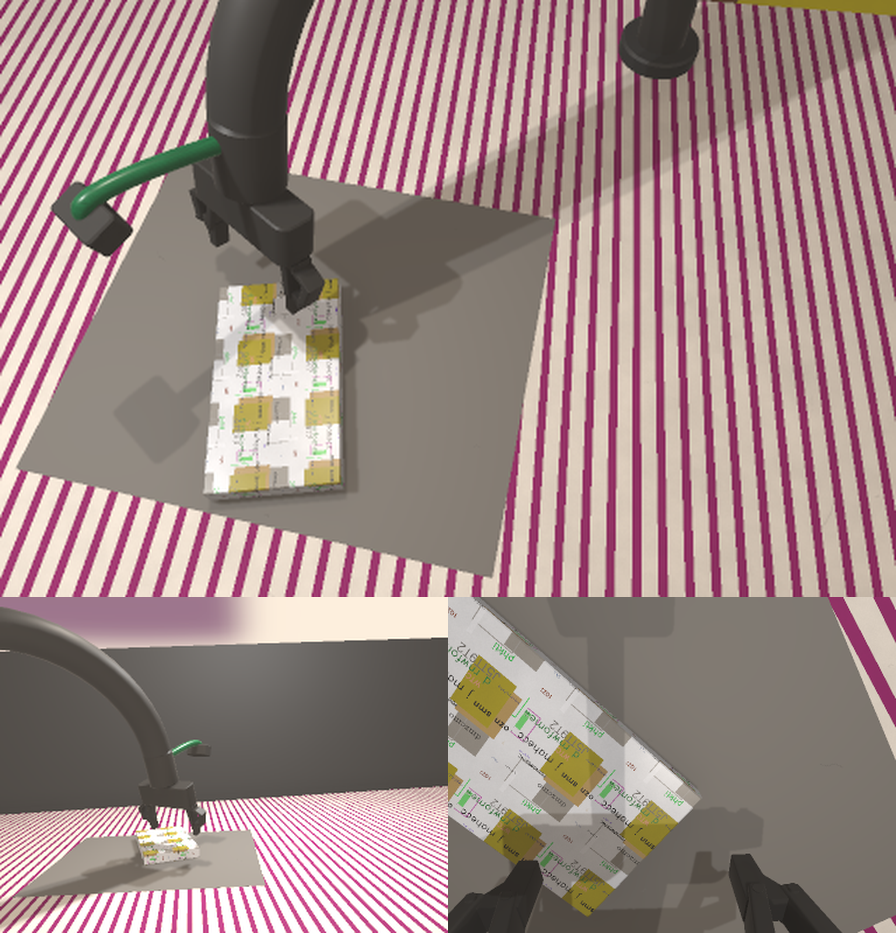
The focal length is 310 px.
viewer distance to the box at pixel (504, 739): 17 cm
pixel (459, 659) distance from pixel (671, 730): 12 cm
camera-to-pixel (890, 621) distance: 19 cm
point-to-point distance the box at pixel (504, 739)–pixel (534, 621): 7 cm
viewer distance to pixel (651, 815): 18 cm
